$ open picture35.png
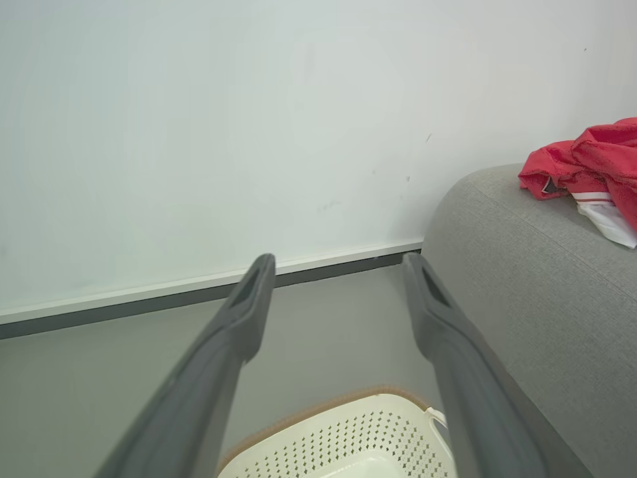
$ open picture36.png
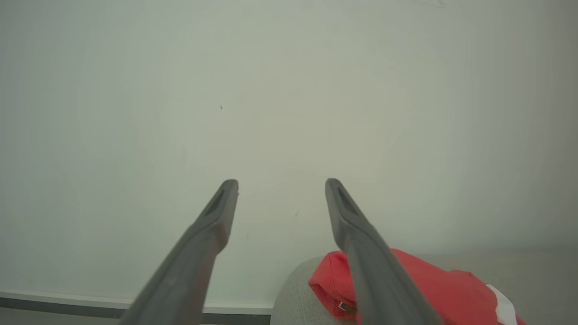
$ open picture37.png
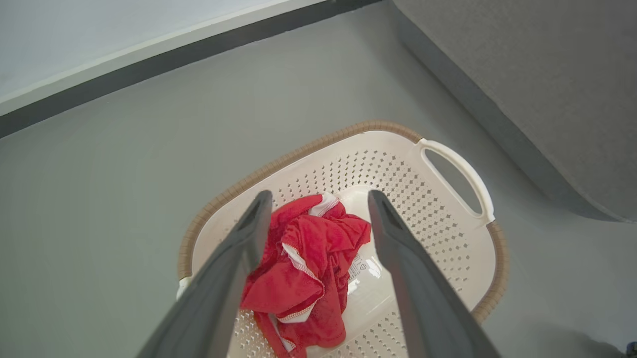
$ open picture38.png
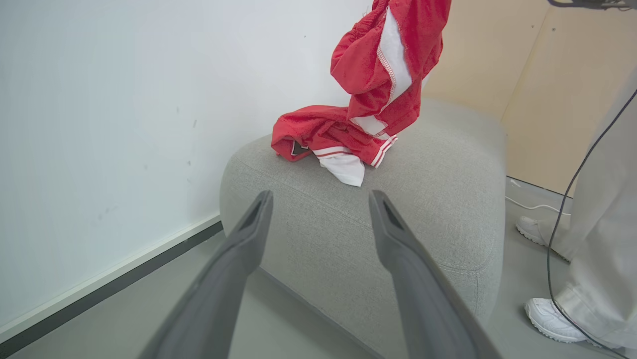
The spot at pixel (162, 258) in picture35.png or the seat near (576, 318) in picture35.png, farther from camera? The spot at pixel (162, 258) in picture35.png sits farther back.
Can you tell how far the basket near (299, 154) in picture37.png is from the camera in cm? That's 26.3 centimeters.
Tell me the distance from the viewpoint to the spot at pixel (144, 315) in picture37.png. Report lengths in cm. It's roughly 31.5 centimeters from the lens.
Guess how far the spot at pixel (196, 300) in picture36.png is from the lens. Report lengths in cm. About 6.4 centimeters from the camera.
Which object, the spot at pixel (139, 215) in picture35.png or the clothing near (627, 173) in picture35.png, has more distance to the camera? The spot at pixel (139, 215) in picture35.png sits farther back.
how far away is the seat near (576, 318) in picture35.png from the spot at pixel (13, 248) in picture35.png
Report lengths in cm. Roughly 83.4 centimeters in a straight line.
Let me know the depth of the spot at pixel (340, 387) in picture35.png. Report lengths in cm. Its depth is about 55.8 centimeters.
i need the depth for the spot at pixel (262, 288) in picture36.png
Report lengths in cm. About 57.2 centimeters from the camera.
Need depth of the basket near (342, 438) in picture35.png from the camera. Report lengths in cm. Close to 42.2 centimeters.
